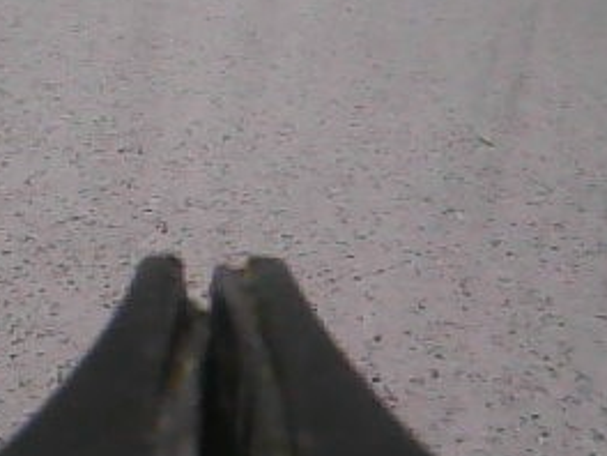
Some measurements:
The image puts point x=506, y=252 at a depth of 15 inches.
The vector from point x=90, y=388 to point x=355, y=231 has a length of 11 inches.
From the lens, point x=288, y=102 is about 19 inches away.
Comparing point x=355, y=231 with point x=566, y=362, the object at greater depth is point x=355, y=231.
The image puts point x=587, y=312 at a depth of 14 inches.
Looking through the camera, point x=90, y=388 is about 4 inches away.
